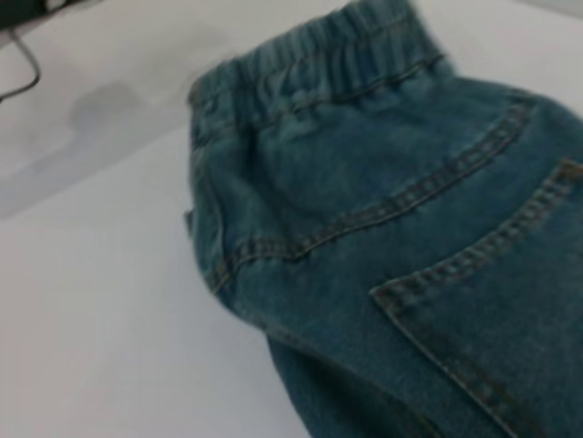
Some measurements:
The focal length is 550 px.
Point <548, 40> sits 37.3 centimetres from the camera.
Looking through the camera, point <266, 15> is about 51.1 centimetres away.
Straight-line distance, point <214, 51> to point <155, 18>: 12.4 centimetres.
